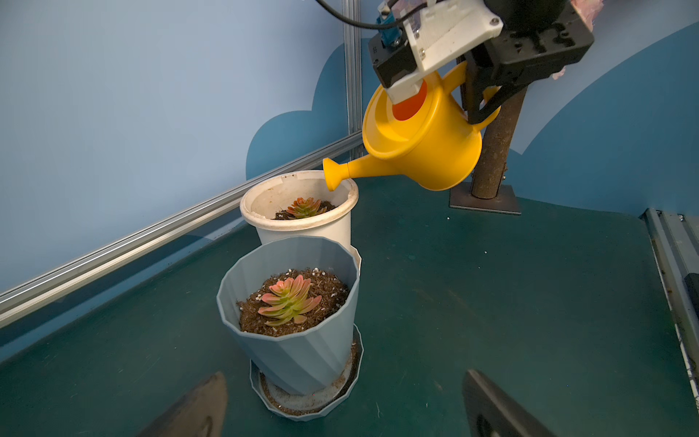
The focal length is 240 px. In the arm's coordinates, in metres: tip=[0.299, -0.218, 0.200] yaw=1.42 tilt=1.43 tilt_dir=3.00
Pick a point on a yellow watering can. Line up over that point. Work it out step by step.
Yellow watering can: pixel (420, 143)
Spot straight below the gripper: below the image
Offset right in the image ≈ 0.074 m
Offset up in the image ≈ 0.184 m
Image right, in the arm's axes = (cos(yaw), sin(yaw)) = (cos(1.42), sin(1.42)) = (0.150, 0.989)
Image up, in the arm's axes = (-sin(yaw), cos(yaw)) = (-0.989, 0.150)
Move = offset right × image right + offset up × image up = 0.074 × (0.150, 0.989) + 0.184 × (-0.989, 0.150) = (-0.171, 0.101) m
New position = tip + move = (0.299, -0.218) + (-0.171, 0.101) = (0.128, -0.117) m
Length of the move = √((-0.171)² + 0.101²) = 0.199 m
Lined up before moving (within 0.02 m)? 0.199 ≥ 0.02, so no
